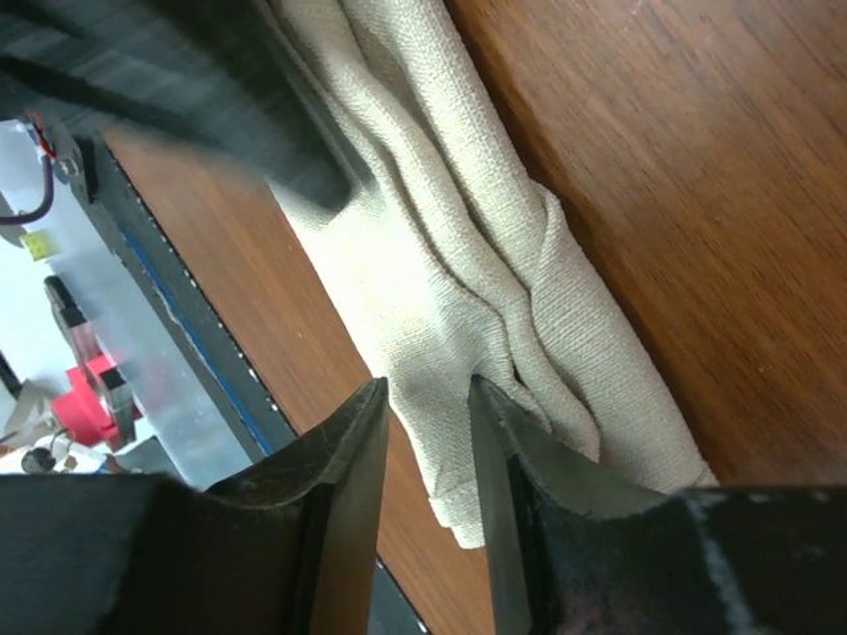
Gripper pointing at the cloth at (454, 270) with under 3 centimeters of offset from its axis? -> Nope
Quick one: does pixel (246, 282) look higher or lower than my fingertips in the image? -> Higher
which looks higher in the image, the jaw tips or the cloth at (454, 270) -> The cloth at (454, 270)
